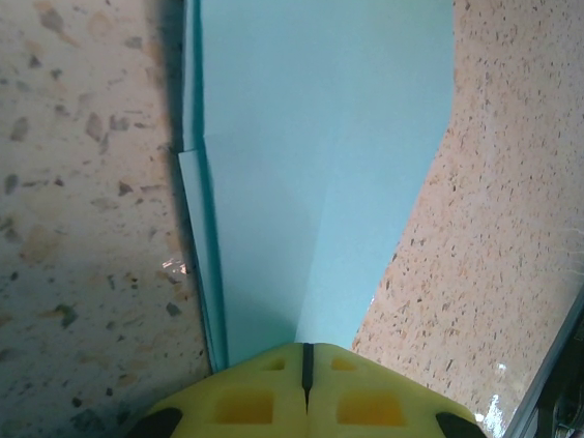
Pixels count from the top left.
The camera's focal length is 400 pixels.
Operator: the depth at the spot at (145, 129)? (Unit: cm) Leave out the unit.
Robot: 6.4
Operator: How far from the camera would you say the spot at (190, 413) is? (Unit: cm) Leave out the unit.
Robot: 6.3
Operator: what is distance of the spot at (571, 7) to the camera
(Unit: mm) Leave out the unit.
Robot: 203
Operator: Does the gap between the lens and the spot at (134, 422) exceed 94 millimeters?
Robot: No.
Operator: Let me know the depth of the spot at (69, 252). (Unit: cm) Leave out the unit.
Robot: 5.9
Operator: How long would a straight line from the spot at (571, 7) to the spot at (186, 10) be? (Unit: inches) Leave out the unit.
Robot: 8.9
